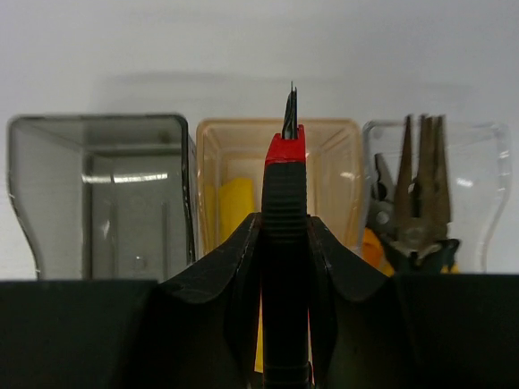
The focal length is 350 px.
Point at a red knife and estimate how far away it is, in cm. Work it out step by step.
Pixel: (285, 184)
Edge pixels: (261, 237), (306, 236)
Size in the image = sqrt((306 - 261)^2 + (237 - 236)^2) = 45 px
Real size: about 1.5 cm
Distance from the camera = focal length * real size / size in the image = 350 * 1.5 / 45 = 11.7 cm
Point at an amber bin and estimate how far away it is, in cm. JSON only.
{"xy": [331, 151], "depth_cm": 21.3}
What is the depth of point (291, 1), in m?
0.25
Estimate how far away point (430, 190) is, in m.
0.18
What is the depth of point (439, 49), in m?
0.26
